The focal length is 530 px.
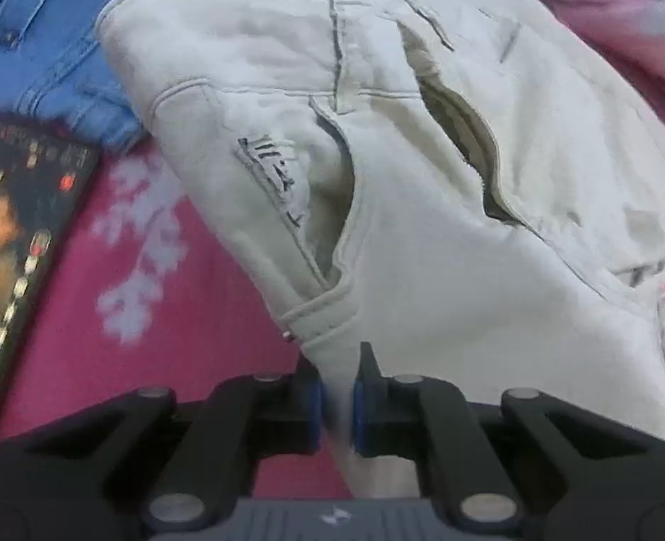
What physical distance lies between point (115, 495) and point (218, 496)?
16 millimetres

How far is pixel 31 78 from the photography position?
246 millimetres

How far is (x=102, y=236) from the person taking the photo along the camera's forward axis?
240 millimetres

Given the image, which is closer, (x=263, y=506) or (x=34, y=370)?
(x=263, y=506)

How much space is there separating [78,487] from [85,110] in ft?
0.78

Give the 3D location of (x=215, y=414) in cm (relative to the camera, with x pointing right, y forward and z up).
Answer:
(-2.0, 8.8, -2.5)

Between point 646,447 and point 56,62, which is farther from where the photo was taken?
point 56,62

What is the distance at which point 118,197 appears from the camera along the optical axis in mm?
250

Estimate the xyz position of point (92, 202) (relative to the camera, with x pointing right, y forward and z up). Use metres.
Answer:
(-0.120, 0.244, 0.032)

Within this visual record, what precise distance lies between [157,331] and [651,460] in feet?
0.69

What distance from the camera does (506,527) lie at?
0.191 feet

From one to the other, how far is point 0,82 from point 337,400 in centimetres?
25.5

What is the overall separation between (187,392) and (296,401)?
0.454 feet

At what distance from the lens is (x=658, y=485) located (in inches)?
2.34

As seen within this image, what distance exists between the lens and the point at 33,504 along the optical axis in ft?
0.19

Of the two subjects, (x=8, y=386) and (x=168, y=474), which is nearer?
(x=168, y=474)

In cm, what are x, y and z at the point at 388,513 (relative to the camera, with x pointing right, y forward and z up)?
(0.7, 6.3, -3.1)

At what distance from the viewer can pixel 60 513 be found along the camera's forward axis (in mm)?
58

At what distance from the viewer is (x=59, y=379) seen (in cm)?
21.1

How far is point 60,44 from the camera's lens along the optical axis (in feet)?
0.84

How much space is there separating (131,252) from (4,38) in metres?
0.16
